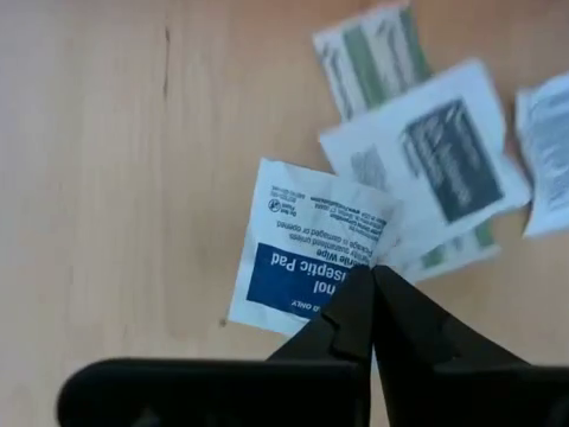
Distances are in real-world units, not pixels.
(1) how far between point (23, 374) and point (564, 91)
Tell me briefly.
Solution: approx 20 cm
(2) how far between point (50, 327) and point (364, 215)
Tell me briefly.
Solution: approx 11 cm
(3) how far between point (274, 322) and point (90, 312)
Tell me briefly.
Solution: approx 6 cm
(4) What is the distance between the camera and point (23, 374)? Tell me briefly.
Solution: Looks like 14 cm.
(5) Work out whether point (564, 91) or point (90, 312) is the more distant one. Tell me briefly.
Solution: It's point (90, 312).
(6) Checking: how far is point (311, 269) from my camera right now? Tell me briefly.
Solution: That's 12 cm.
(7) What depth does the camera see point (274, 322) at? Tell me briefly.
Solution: Its depth is about 13 cm.
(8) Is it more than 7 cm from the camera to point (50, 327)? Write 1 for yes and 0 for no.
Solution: 1
